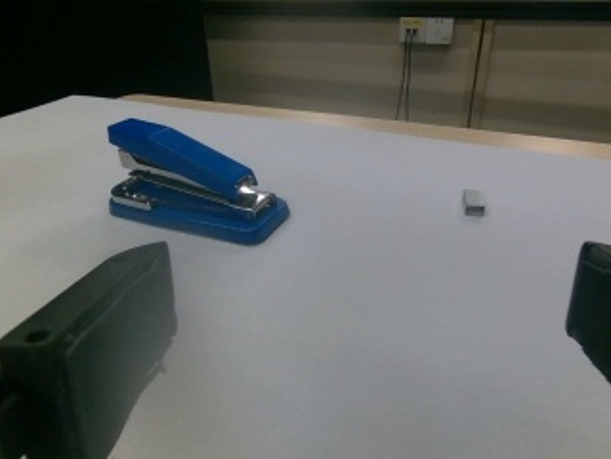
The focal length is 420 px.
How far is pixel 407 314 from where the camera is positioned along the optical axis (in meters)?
0.207

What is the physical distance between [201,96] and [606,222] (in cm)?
133.0

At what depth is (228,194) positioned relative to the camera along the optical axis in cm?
27.4

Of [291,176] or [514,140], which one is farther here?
[514,140]

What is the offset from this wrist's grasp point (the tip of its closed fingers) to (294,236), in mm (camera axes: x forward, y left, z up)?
(162, 22, 2)

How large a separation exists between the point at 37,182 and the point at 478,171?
37.7cm

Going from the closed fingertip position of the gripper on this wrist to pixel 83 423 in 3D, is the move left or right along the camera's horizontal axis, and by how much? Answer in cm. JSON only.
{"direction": "left", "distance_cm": 4.8}

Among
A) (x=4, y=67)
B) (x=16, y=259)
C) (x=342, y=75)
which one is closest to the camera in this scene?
(x=16, y=259)

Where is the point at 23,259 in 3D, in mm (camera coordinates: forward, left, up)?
(274, 179, -19)

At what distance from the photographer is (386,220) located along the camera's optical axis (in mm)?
282

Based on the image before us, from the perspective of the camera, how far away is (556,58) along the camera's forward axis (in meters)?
1.230

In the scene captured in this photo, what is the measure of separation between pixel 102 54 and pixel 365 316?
1.047 m

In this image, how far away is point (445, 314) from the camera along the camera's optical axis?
204mm

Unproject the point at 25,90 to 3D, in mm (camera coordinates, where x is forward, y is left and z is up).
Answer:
(867, 562, 279)

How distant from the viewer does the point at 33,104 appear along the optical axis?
2.922 ft

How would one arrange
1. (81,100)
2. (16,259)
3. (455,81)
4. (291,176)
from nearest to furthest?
(16,259), (291,176), (81,100), (455,81)

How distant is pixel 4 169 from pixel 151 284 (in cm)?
41.6

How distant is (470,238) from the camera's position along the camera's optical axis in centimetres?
25.7

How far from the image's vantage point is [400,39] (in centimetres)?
136.0

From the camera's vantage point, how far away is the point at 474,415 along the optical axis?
0.519 feet

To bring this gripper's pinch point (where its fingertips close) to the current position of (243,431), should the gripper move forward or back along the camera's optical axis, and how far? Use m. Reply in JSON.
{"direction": "forward", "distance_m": 0.052}

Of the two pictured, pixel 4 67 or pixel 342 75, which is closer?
pixel 4 67

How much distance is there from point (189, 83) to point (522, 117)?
43.23 inches

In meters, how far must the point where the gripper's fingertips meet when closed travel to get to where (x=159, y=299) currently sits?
0.053

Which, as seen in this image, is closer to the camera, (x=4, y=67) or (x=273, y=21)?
(x=4, y=67)

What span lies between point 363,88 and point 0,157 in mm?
1251

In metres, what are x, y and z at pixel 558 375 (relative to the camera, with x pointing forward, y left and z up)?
(0.169, -0.108, -0.062)
